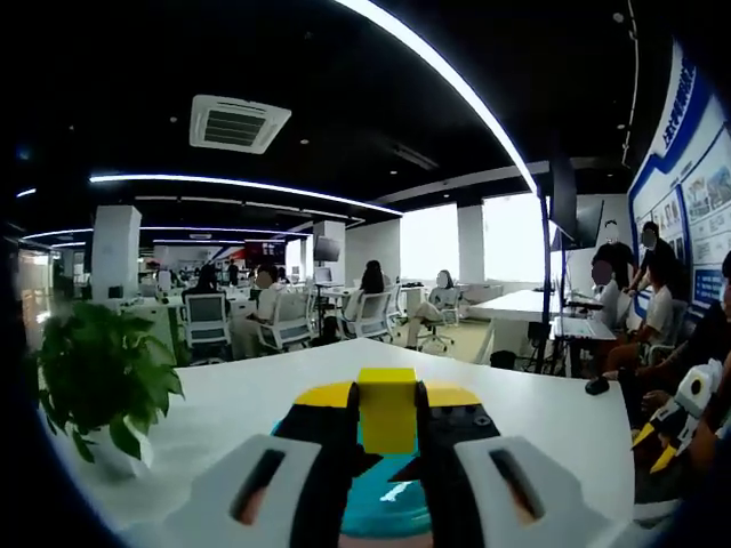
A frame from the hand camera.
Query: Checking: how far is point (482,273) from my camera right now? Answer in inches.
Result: Approx. 182.2 in.
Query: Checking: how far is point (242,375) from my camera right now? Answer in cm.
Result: Approx. 66.9 cm.
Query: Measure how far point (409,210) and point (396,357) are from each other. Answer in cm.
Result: Approx. 513.9 cm.
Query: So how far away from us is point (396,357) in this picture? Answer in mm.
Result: Approx. 921 mm.
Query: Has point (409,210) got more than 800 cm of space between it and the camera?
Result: No.
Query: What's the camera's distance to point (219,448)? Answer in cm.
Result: Approx. 30.4 cm.
